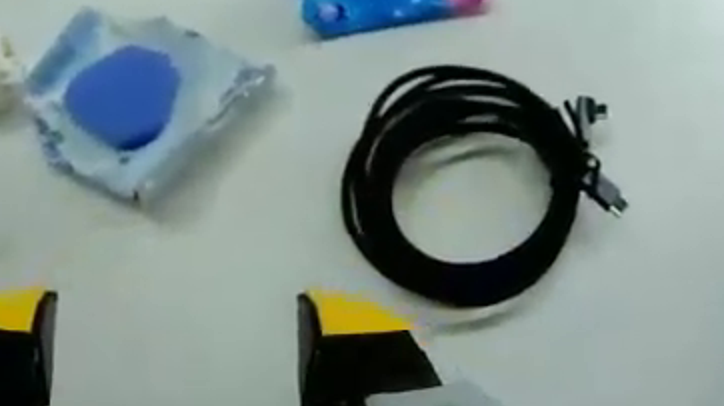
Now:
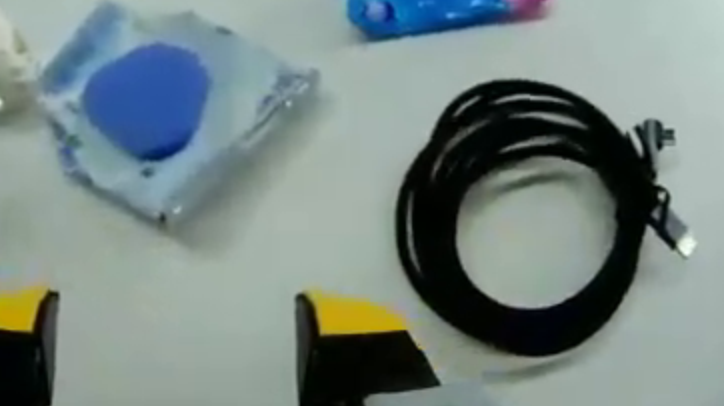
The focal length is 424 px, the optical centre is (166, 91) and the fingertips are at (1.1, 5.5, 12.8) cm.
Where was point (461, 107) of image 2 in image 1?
[398, 90]
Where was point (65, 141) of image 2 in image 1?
[48, 135]
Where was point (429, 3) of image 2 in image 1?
[378, 3]
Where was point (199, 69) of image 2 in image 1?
[170, 69]
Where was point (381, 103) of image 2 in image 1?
[330, 93]
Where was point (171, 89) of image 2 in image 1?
[144, 87]
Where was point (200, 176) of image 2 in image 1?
[170, 160]
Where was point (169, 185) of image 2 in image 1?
[142, 169]
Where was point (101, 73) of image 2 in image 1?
[81, 74]
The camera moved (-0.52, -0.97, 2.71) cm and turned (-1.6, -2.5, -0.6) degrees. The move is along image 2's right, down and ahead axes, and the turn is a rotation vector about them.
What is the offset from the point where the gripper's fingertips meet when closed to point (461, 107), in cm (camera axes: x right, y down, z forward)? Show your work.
Same point in image 1: (398, 90)
Lens distortion: too large to triangulate
Depth by eye ~ 14.7 cm
Right of the camera ~ 12.4 cm
Down from the camera ~ 0.6 cm
Offset = (right, down, depth) - fingertips = (12.4, 0.6, 14.7) - (1.1, 5.5, 12.8) = (11.3, -4.9, 1.9) cm
Would the fingertips close on that exact spot? no
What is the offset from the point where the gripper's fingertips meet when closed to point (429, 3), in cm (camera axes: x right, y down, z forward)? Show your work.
Same point in image 1: (378, 3)
Lens distortion: too large to triangulate
Depth by eye ~ 19.6 cm
Right of the camera ~ 14.4 cm
Down from the camera ~ -4.9 cm
Offset = (right, down, depth) - fingertips = (14.4, -4.9, 19.6) - (1.1, 5.5, 12.8) = (13.3, -10.4, 6.8) cm
Would the fingertips close on that exact spot? no
